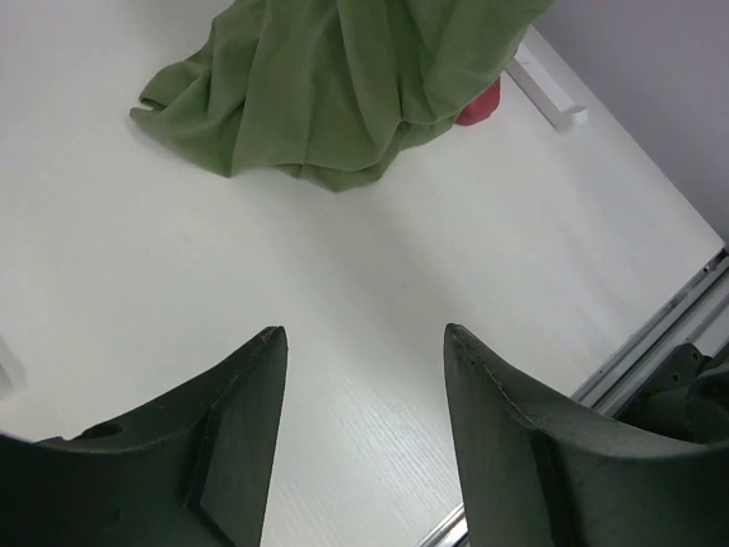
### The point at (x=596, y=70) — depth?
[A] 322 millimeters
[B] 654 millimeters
B

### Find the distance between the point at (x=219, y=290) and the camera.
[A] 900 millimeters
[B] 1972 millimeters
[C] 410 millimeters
C

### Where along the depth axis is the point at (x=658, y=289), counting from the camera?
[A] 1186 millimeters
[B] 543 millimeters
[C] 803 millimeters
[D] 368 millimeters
B

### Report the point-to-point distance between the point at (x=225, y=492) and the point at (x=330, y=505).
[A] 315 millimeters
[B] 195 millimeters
A

